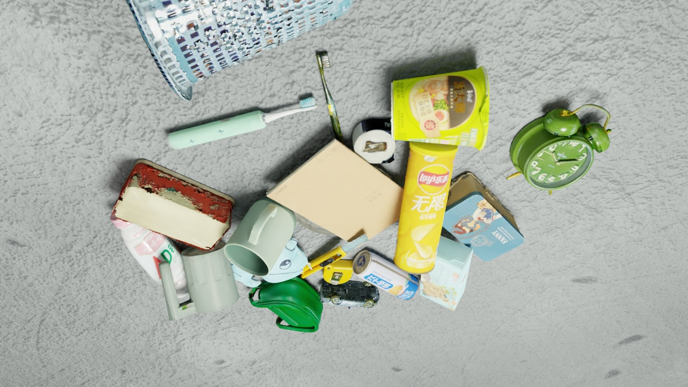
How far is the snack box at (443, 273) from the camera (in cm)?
90.8
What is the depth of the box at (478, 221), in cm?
85.0
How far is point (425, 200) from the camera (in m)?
0.73
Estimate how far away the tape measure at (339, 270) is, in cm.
94.9
